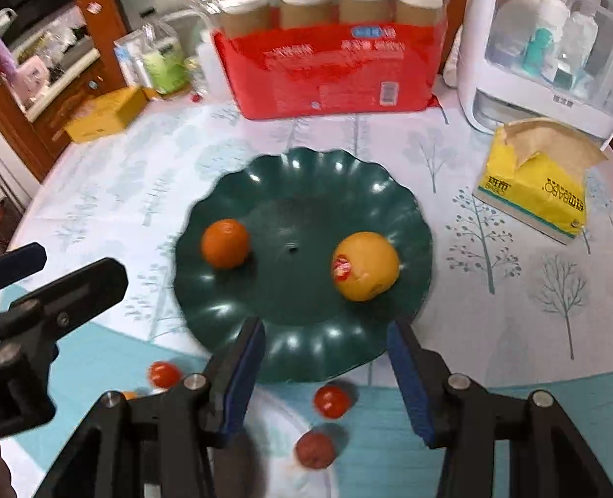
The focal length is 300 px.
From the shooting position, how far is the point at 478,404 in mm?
61

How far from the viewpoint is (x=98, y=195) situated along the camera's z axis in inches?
14.94

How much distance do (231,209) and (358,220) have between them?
0.437 ft

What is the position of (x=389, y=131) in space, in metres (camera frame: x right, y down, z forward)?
(0.108, -0.156, 0.362)

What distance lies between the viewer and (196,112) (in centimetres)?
44.8

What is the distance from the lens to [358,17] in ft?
0.834

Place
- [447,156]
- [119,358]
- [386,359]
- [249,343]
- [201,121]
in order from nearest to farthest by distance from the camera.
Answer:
[249,343] → [386,359] → [119,358] → [447,156] → [201,121]

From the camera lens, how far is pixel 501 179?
0.251 m

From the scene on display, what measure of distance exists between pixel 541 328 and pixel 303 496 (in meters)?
0.260

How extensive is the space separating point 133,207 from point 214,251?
19.0 cm

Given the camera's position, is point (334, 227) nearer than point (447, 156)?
Yes

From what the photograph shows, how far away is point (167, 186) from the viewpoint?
14.16 inches

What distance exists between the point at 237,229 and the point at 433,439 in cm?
23.3

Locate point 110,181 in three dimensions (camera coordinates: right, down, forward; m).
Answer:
(-0.312, -0.104, 0.390)

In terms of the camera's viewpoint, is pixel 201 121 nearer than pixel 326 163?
No

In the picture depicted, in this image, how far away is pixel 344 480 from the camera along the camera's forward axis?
181mm

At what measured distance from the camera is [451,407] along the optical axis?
0.215ft

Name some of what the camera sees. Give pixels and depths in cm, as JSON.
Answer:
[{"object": "green plate", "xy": [305, 315], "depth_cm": 24.9}, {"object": "tangerine", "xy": [224, 242], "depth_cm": 25.4}]
